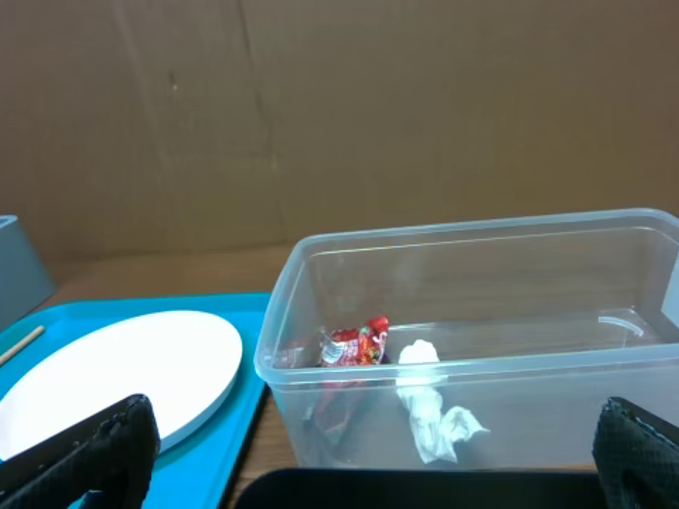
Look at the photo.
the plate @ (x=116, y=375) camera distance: 42 centimetres
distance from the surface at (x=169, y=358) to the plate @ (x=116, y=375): 4 centimetres
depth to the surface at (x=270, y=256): 63 centimetres
